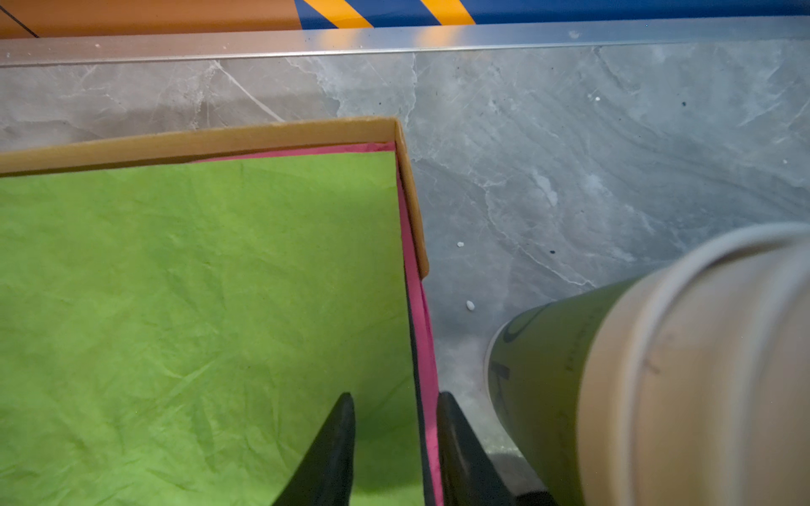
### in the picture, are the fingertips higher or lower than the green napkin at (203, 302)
lower

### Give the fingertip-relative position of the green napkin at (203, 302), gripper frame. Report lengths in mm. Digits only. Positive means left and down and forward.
(78, -18, 29)

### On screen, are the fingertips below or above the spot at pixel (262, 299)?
below

